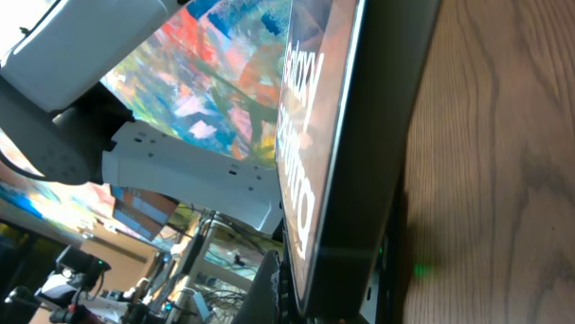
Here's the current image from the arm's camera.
When the spot at <195, 138> and the spot at <158, 211> are compared by distance to the camera, the closer is the spot at <195, 138>.
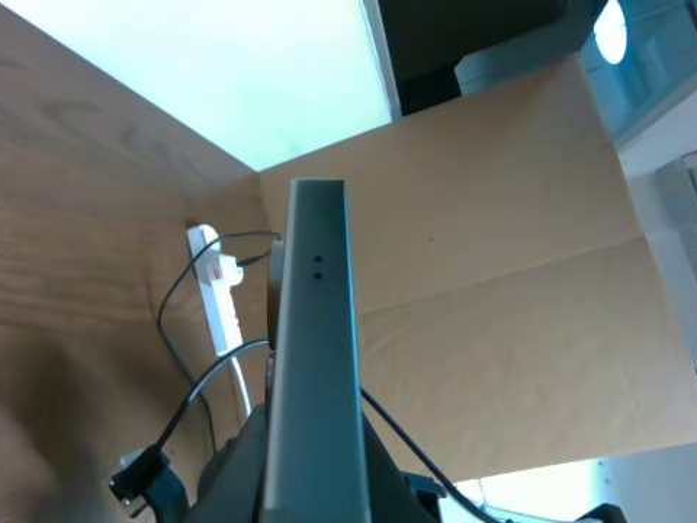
When the spot at <667, 23> and the phone at pixel <317, 349> are compared by distance to the camera, the closer is the phone at pixel <317, 349>.
